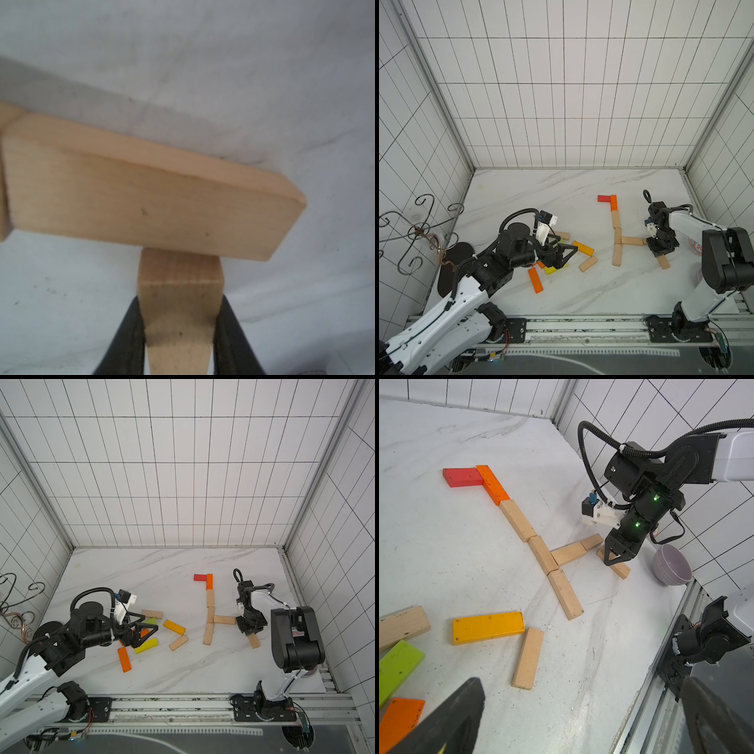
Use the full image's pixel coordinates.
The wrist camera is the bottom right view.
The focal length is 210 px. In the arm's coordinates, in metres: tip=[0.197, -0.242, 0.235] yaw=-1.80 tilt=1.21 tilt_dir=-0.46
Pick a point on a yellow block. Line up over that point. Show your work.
Yellow block: pixel (487, 628)
Where the gripper would land: (479, 723)
Error right in the image ≈ -0.019 m (measured parallel to the ground, though from here the point appears right of the landing spot)
Error up in the image ≈ 0.098 m
Image right, in the arm's axes = (cos(yaw), sin(yaw)) = (cos(-1.80), sin(-1.80)) = (-0.227, -0.974)
Image up, in the arm's axes = (-sin(yaw), cos(yaw)) = (0.974, -0.227)
Move = error right × image right + error up × image up = -0.019 × (-0.227, -0.974) + 0.098 × (0.974, -0.227) = (0.100, -0.004) m
Goal = tip + move = (0.197, -0.242) + (0.100, -0.004) = (0.297, -0.246) m
Distance to move = √(0.100² + (-0.004)²) = 0.100 m
Already lined up (within 0.02 m)? 0.100 ≥ 0.02, so no
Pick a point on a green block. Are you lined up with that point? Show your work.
Green block: pixel (385, 676)
Where the gripper would land: (479, 723)
Error right in the image ≈ -0.102 m
Error up in the image ≈ 0.034 m
Image right, in the arm's axes = (cos(yaw), sin(yaw)) = (cos(-1.80), sin(-1.80)) = (-0.227, -0.974)
Image up, in the arm's axes = (-sin(yaw), cos(yaw)) = (0.974, -0.227)
Move = error right × image right + error up × image up = -0.102 × (-0.227, -0.974) + 0.034 × (0.974, -0.227) = (0.056, 0.092) m
Goal = tip + move = (0.197, -0.242) + (0.056, 0.092) = (0.253, -0.150) m
Distance to move = √(0.056² + 0.092²) = 0.108 m
Lined up (within 0.02 m)? 0.108 ≥ 0.02, so no
